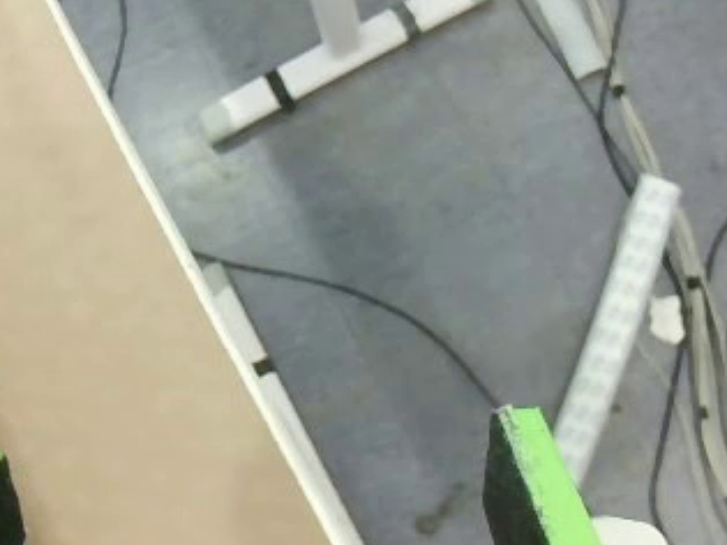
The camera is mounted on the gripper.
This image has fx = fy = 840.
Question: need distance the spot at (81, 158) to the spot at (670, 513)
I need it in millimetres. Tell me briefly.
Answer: About 1044 mm apart.

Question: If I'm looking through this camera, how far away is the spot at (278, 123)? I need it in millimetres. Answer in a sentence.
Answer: It's about 1284 mm away.

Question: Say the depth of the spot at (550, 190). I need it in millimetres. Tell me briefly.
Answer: Looks like 1218 mm.

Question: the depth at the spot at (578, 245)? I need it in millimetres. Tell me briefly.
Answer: Maybe 1198 mm.

